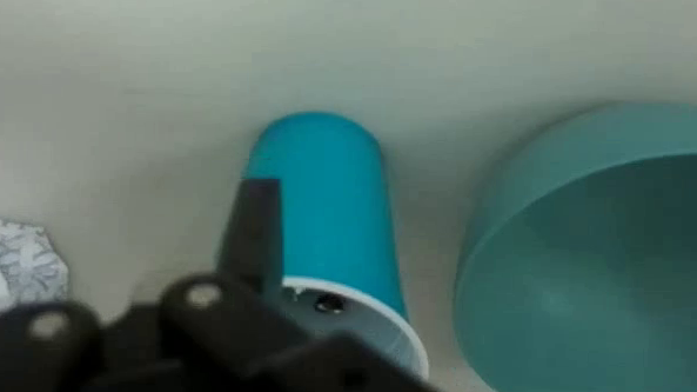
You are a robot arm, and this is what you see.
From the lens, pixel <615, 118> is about 355 millimeters away.
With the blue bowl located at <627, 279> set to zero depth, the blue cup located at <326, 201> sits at -111 millimeters.
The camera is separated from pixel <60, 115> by 394 millimeters.
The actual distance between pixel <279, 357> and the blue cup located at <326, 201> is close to 234 millimeters.
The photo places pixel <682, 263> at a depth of 433 millimeters.
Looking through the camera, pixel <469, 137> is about 393 millimeters away.
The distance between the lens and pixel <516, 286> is 429 millimeters.
